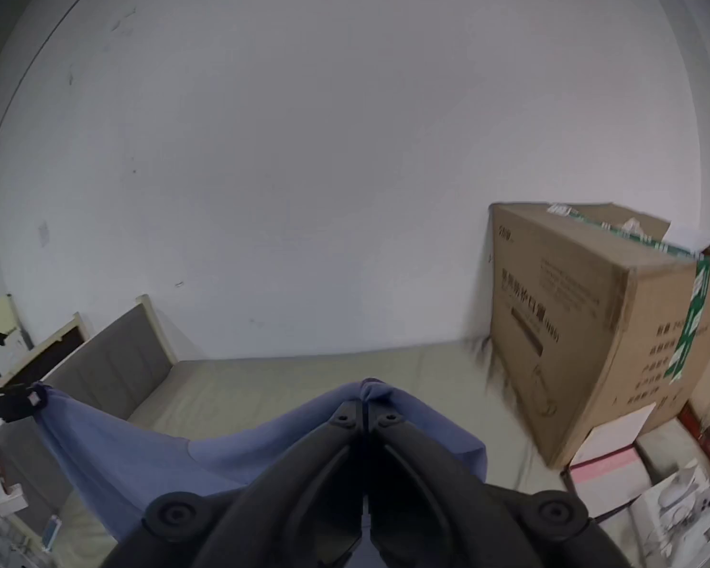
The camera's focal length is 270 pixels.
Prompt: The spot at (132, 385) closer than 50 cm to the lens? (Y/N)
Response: N

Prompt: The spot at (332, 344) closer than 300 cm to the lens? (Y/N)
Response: Y

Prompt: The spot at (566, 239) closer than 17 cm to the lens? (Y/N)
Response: N

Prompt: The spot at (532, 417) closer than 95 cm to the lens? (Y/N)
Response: Y

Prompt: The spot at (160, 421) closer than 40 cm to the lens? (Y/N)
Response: N

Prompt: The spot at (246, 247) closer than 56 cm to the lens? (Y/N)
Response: N

